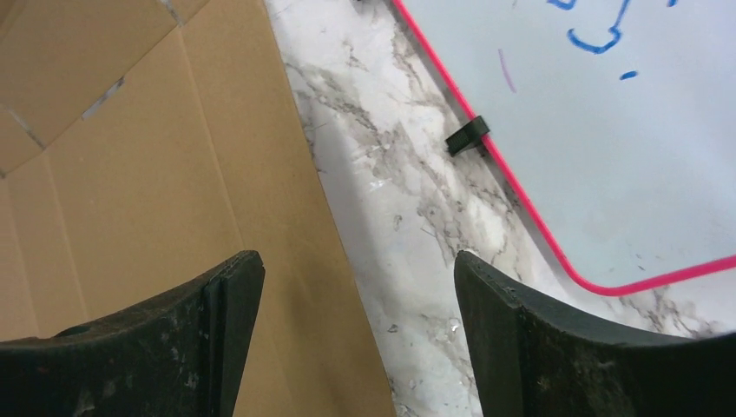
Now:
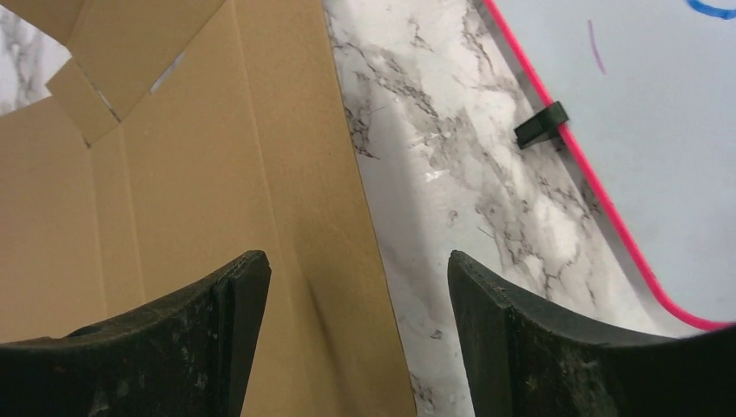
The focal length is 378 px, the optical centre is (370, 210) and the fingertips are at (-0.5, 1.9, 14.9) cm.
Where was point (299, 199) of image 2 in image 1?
[266, 217]
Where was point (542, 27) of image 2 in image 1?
[462, 52]
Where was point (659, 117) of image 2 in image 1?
[558, 128]
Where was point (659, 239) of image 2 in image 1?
[566, 226]
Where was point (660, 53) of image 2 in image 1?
[555, 77]
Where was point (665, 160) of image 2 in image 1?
[565, 161]
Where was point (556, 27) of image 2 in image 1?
[473, 52]
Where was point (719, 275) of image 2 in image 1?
[609, 251]
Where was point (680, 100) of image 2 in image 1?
[572, 114]
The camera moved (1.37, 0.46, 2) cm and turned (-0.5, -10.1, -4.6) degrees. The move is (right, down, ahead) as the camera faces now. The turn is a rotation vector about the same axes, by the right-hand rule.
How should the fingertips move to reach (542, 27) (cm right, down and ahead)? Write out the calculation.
Same point in image 1: (462, 52)
Lens distortion: small
Corrected for the turn = (462, 52) rotated by (0.5, 10.1, 4.6) degrees = (551, 49)
Disparity in y = 49 - 27 = 22 px
Pixels from centre = 49 - 210 = -161 px
Depth = (focal length · move down - pixels from centre · move ahead) / disparity = (378 · 0.46 - (-161) · 2) / 22 = (173.88 - (-322)) / 22 = 495.88 / 22 = 22.5 cm
Right of the camera ≈ 10.4 cm
Down from the camera ≈ -11.1 cm
Offset = (right, down, depth) - fingertips = (10.4, -11.1, 22.5) - (-0.5, 1.9, 14.9) = (10.9, -13.0, 7.6) cm
Is that point where the fingertips would close? no
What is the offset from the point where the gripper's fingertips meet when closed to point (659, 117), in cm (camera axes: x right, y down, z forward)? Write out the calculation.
Same point in image 1: (558, 128)
Lens distortion: small
Corrected for the turn = (558, 128) rotated by (0.5, 10.1, 4.6) degrees = (658, 135)
Disparity in y = 135 - 117 = 18 px
Pixels from centre = 135 - 210 = -75 px
Depth = (focal length · move down - pixels from centre · move ahead) / disparity = (378 · 0.46 - (-75) · 2) / 18 = (173.88 - (-150)) / 18 = 323.88 / 18 = 18.0 cm
Right of the camera ≈ 14.0 cm
Down from the camera ≈ -4.5 cm
Offset = (right, down, depth) - fingertips = (14.0, -4.5, 18.0) - (-0.5, 1.9, 14.9) = (14.5, -6.4, 3.1) cm
Is that point where the fingertips would close? no
